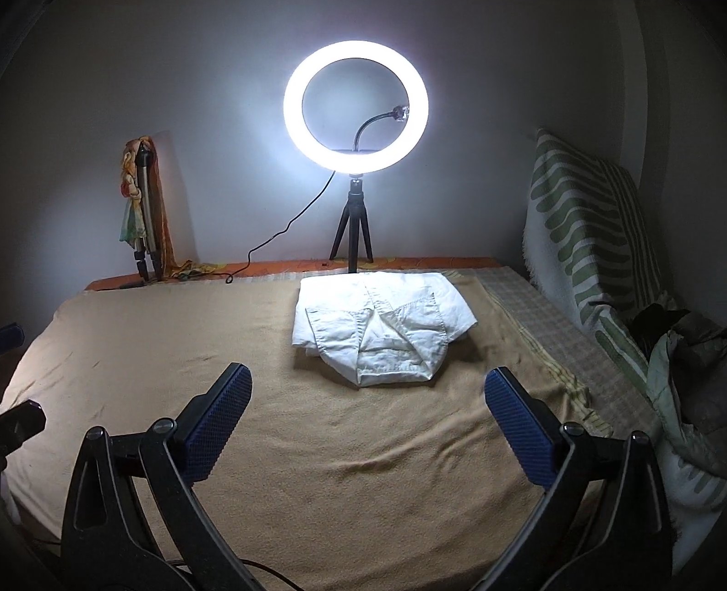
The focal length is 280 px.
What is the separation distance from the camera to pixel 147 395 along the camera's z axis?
9.33 inches

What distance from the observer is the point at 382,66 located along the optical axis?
427mm

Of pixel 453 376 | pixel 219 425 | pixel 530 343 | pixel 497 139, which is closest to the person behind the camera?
pixel 219 425

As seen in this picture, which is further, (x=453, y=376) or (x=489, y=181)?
(x=489, y=181)

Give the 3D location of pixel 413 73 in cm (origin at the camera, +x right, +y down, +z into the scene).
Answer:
(8.9, -39.6, 38.9)

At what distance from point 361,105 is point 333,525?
63.6 cm

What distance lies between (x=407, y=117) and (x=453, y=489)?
56.1 centimetres

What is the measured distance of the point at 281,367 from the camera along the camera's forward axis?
317 mm

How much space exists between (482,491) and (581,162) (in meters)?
0.798

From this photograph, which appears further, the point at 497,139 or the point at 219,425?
the point at 497,139

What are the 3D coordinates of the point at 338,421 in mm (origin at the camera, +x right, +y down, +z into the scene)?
(-24, 122, 255)

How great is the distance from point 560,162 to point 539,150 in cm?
6.9

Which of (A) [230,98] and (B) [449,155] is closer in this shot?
(A) [230,98]

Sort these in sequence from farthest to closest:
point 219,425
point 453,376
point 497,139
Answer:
1. point 497,139
2. point 453,376
3. point 219,425

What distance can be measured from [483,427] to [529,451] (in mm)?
213

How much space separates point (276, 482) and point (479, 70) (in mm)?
835

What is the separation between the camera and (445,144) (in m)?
0.569

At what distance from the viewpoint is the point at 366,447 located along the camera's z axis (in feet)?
0.756

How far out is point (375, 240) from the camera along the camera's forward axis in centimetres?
66.0

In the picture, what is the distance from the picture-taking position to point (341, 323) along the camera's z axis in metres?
0.372

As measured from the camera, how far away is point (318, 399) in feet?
0.915

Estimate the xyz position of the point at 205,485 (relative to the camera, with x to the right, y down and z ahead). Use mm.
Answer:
(-134, 161, 172)

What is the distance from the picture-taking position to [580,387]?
0.273m
